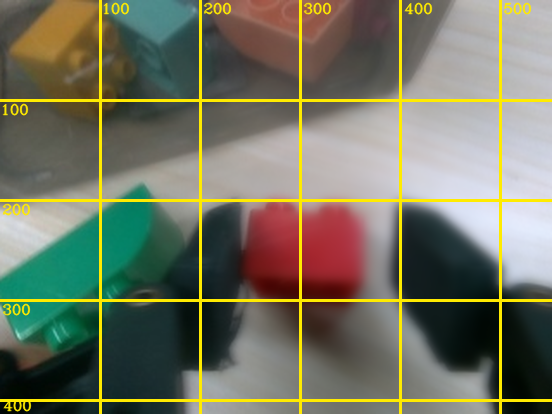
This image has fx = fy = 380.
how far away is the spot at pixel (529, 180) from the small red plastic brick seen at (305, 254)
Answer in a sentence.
The vector from the small red plastic brick seen at (305, 254) to the spot at pixel (529, 180) has a length of 10.2 centimetres.
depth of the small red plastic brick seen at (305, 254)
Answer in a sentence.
The distance from the camera to the small red plastic brick seen at (305, 254) is 8.8 centimetres.
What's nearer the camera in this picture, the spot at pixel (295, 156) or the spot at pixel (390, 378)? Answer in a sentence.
Of the spot at pixel (295, 156) and the spot at pixel (390, 378), nearest the camera position is the spot at pixel (390, 378).
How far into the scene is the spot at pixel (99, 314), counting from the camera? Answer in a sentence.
The camera is separated from the spot at pixel (99, 314) by 10.4 centimetres.
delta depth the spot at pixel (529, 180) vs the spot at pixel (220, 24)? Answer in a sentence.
The depth gap between the spot at pixel (220, 24) and the farther spot at pixel (529, 180) is 3.6 centimetres.
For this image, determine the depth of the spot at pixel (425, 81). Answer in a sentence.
Along the camera's viewing axis, the spot at pixel (425, 81) is 15.9 centimetres out.
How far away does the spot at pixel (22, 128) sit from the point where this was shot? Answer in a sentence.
The estimated depth of the spot at pixel (22, 128) from the camera is 11.3 centimetres.
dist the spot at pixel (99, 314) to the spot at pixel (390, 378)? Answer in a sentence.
The Euclidean distance from the spot at pixel (99, 314) to the spot at pixel (390, 378) measures 8.7 centimetres.
